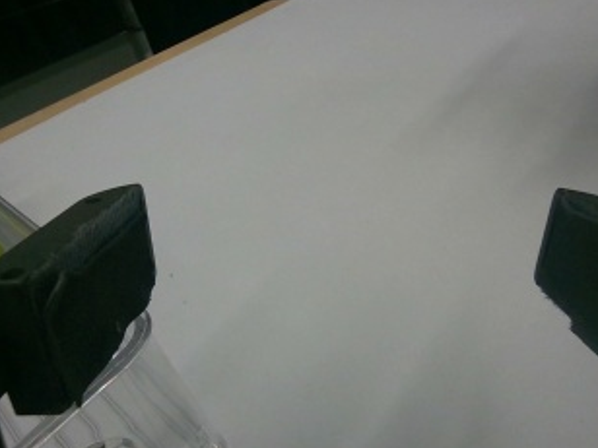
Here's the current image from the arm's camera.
**Question:** Give me the range from the camera to pixel 6,90.
**Answer:** ~1.478 meters

**Question:** Which of pixel 280,74 and pixel 346,353 is at the greater distance from the camera?
**Answer:** pixel 280,74

**Question:** Depth reading at pixel 554,125?
**Answer:** ~0.258 meters

**Question:** Based on this photo, what's the distance between pixel 6,90 and pixel 389,10?
**Answer:** ~1.514 meters

**Question:** Find the distance between pixel 266,297 and the camera.
**Answer:** ~0.194 meters

**Question:** Find the depth of pixel 389,10.
**Answer:** ~0.484 meters

**Question:** I'm wondering how far pixel 554,125 is from pixel 280,74.
**Answer:** ~0.236 meters

**Question:** Distance, pixel 266,297 to pixel 346,353?
**Answer:** ~0.047 meters

